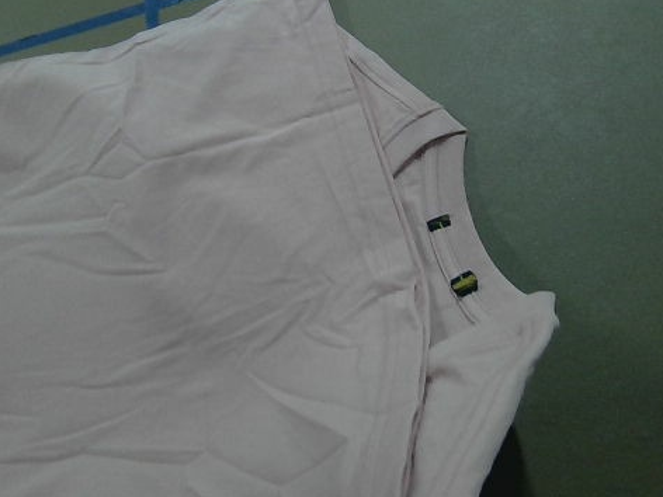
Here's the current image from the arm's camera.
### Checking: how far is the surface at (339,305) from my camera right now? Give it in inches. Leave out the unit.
13.7

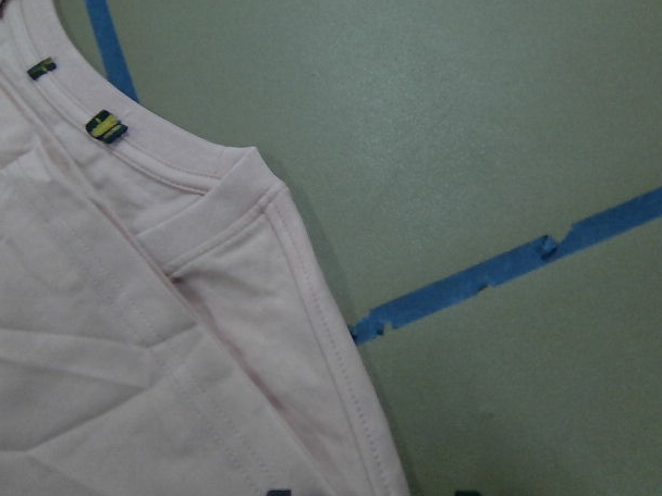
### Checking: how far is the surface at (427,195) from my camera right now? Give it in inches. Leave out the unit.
7.5

